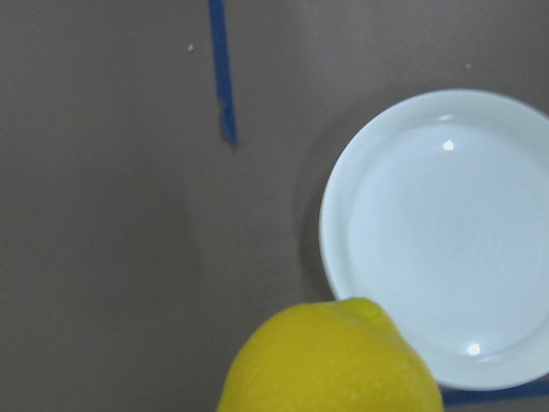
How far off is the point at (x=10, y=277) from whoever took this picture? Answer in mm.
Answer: About 267mm from the camera.
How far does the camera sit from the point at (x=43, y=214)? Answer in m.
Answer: Its depth is about 0.272m.
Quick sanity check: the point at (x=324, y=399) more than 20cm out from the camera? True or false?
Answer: false
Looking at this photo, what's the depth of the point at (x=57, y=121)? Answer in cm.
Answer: Its depth is about 28.0cm.
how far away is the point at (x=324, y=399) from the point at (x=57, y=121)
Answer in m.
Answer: Roughly 0.241m in a straight line.
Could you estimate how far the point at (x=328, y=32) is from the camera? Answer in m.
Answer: The point at (x=328, y=32) sits about 0.299m away.
